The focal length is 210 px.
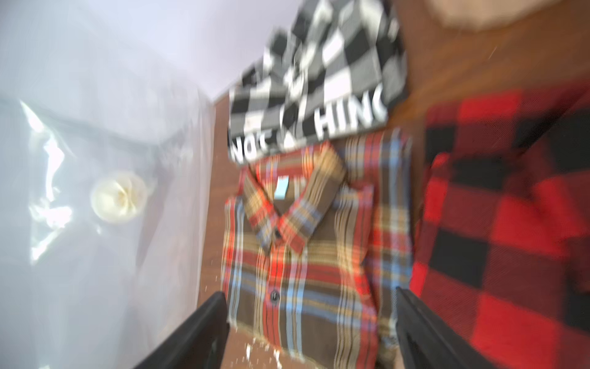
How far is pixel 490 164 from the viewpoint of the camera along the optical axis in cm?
20.1

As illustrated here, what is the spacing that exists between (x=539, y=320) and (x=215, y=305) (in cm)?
23.4

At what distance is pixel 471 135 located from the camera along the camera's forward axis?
8.43 inches

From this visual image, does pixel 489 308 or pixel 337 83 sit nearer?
pixel 489 308

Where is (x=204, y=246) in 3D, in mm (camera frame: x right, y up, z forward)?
(-190, -121, 427)

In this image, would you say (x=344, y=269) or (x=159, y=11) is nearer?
(x=344, y=269)

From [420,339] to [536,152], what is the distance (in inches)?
8.67

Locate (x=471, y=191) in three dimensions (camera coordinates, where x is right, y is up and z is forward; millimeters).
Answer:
(174, -7, 204)

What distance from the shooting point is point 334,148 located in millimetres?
298

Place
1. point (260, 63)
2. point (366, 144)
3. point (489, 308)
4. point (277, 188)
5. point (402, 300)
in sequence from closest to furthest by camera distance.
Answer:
point (402, 300) < point (489, 308) < point (366, 144) < point (277, 188) < point (260, 63)

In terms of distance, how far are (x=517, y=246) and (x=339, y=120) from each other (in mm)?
211

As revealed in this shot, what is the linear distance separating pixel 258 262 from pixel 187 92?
0.45m

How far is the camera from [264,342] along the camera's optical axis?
28.1 cm

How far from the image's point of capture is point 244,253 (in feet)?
1.13

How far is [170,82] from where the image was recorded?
0.50m

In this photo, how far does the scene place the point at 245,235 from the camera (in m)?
0.36

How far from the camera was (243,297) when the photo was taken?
1.030 feet

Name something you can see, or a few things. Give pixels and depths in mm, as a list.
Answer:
- plaid shirt (306, 249): 272 mm
